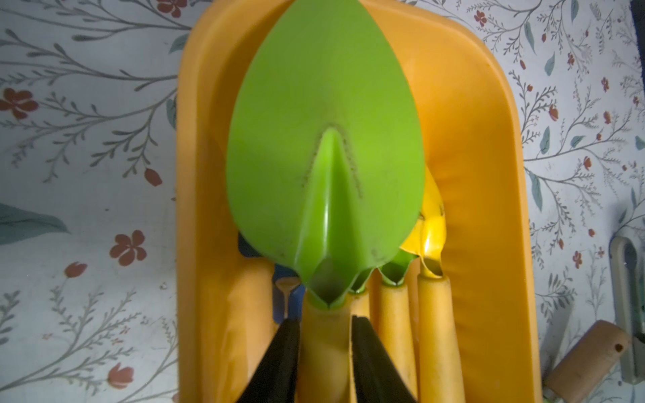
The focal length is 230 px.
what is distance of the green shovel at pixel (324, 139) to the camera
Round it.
7cm
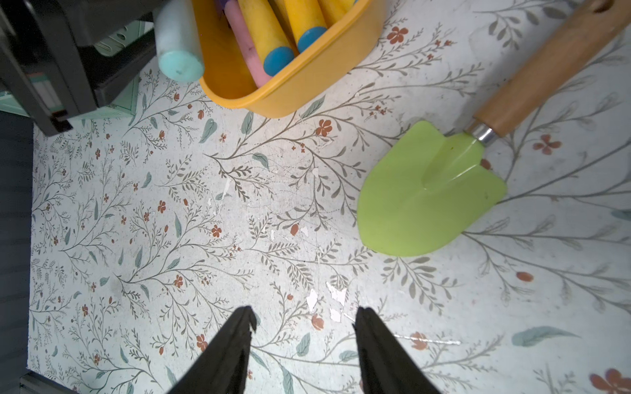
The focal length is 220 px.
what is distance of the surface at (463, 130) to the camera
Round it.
16cm
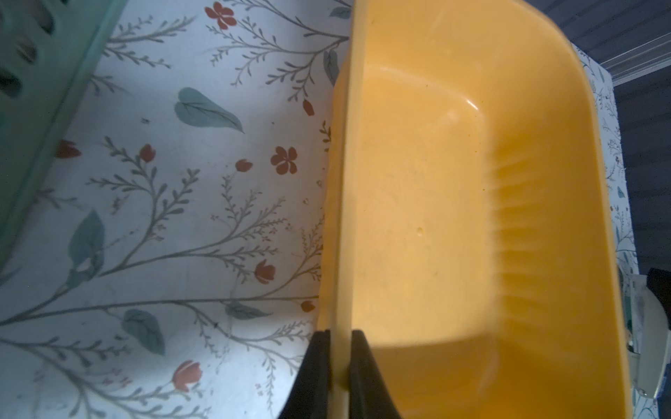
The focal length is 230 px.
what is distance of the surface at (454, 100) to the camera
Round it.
19cm
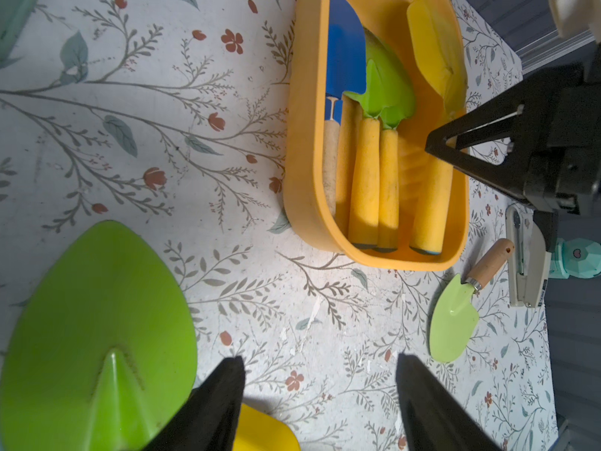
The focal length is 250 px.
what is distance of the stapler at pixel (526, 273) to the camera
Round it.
37cm
